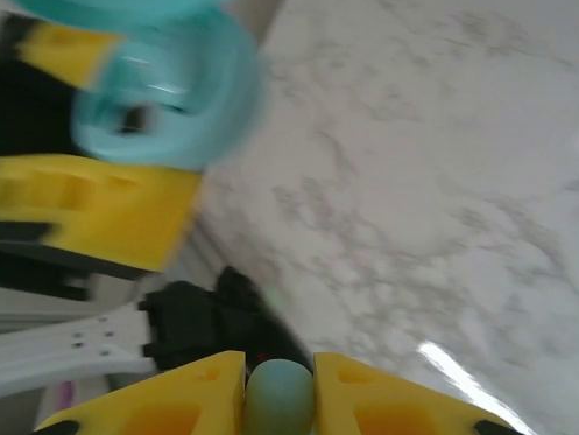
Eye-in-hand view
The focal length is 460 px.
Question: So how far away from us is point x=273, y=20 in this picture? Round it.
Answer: About 71 centimetres.

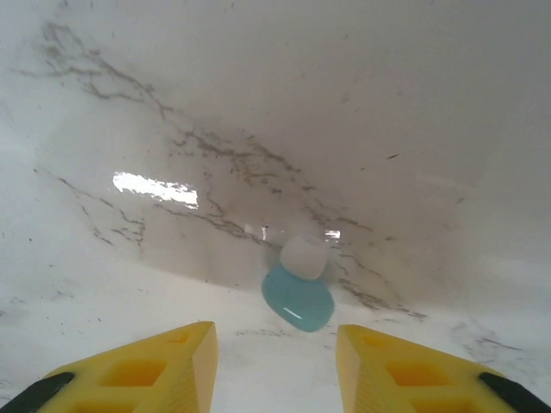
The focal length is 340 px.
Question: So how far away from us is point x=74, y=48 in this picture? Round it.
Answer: About 8 centimetres.

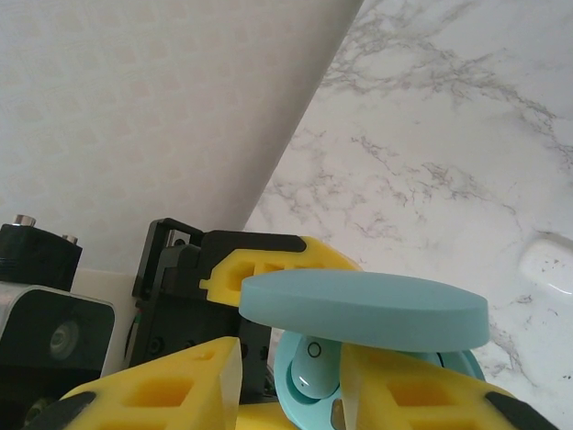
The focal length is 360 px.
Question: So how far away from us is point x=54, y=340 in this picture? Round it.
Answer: About 9 centimetres.

